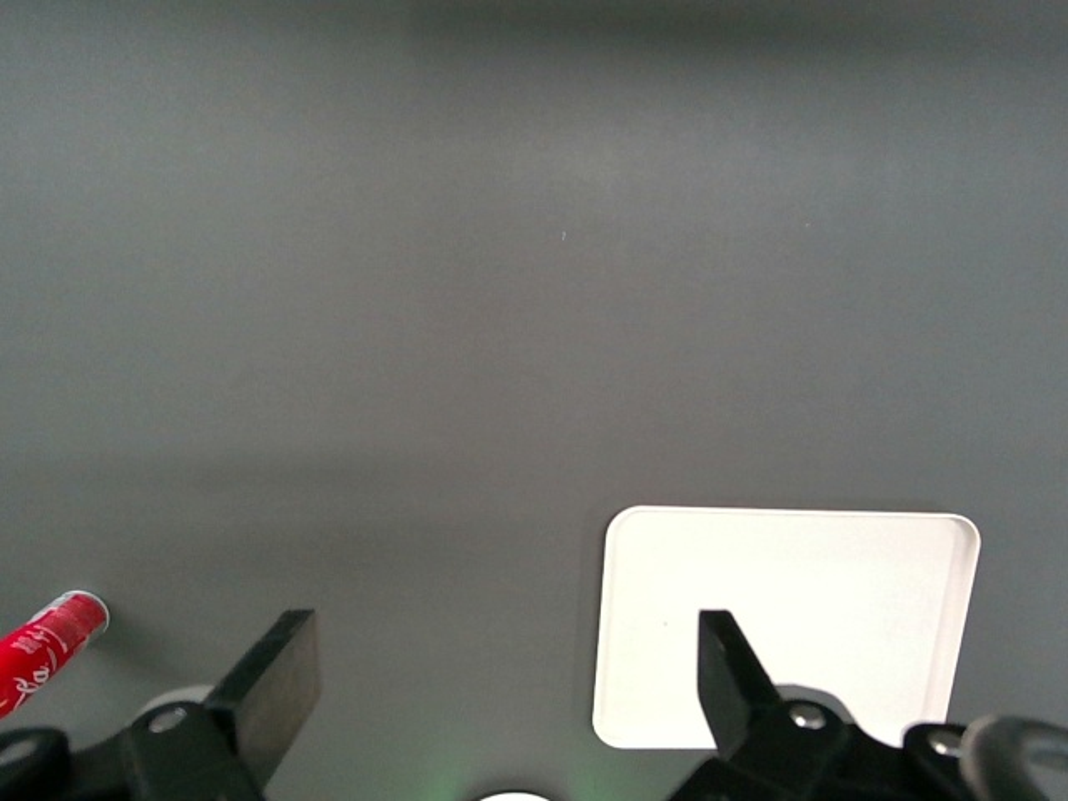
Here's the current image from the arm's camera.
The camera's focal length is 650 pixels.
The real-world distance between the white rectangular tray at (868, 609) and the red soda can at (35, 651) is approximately 75.9 centimetres.
